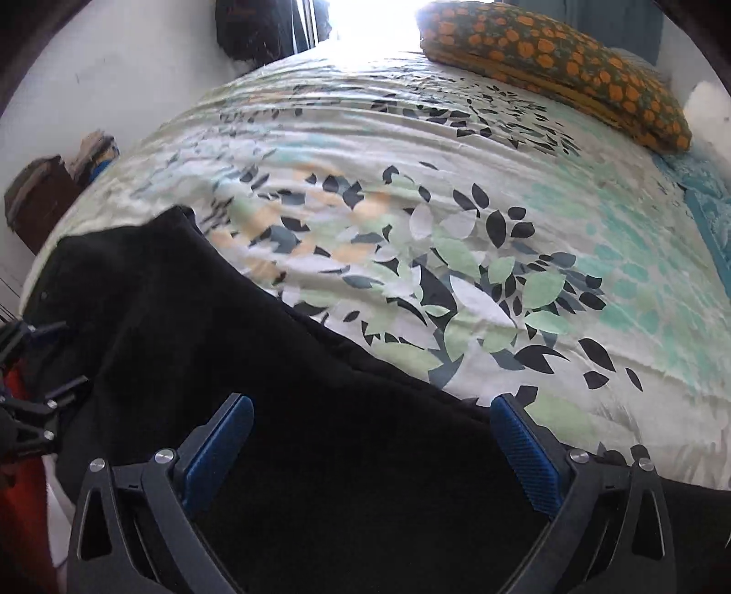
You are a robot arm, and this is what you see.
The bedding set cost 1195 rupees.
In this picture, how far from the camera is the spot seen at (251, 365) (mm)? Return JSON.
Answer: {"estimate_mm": 140}
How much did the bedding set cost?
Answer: 1195 rupees
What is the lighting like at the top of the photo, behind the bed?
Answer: Very bright and overexposed
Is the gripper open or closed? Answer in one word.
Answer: Open
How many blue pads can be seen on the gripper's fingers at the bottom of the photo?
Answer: There are two blue pads.
